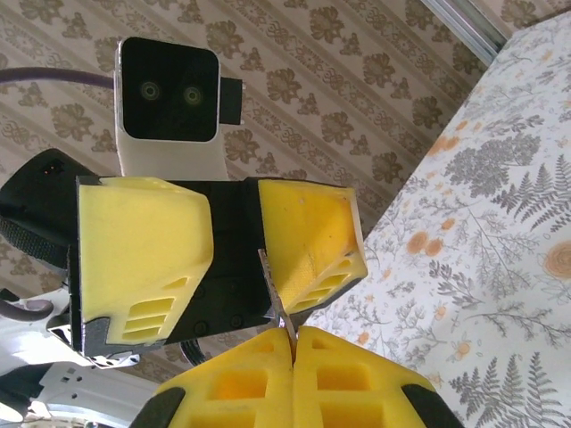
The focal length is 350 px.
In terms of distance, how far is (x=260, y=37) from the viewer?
650 millimetres

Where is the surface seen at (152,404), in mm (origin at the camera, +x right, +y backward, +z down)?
(-24, -61, 33)

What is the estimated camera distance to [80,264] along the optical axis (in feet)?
0.267

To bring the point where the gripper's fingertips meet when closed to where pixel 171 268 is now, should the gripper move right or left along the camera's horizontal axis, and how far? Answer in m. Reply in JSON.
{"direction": "left", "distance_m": 0.026}

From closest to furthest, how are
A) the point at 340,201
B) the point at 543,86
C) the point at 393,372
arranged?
the point at 393,372, the point at 340,201, the point at 543,86

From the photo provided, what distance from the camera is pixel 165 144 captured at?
0.155 meters

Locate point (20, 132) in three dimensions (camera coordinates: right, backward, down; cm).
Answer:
(-47.8, -61.4, -14.5)

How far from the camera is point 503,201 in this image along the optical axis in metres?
0.425

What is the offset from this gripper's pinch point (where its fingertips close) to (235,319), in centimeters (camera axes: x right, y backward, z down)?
(-2.4, -5.8, 1.0)

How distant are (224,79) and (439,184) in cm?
48.9

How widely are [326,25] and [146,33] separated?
1.093 ft

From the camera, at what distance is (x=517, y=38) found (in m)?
0.622

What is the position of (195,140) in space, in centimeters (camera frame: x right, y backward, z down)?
(-4.3, -16.2, -3.4)

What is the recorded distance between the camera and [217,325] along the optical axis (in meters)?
0.147

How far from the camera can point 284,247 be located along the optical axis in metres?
0.132

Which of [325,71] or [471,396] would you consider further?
[325,71]

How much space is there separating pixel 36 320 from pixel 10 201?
150mm

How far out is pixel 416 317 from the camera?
43.9 centimetres

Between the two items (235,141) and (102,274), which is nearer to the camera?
(102,274)

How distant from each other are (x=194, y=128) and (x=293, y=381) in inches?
4.97

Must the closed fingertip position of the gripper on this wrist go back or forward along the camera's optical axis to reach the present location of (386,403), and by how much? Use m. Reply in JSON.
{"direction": "back", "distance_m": 0.034}

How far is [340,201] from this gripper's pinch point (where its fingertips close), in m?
0.043

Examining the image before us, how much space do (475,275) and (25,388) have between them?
20.39 inches

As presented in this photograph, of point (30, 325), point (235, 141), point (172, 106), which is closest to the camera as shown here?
point (172, 106)

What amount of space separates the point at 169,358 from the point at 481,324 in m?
0.605

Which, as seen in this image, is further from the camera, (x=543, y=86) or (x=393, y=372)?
(x=543, y=86)

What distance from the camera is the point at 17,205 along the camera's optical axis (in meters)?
0.184
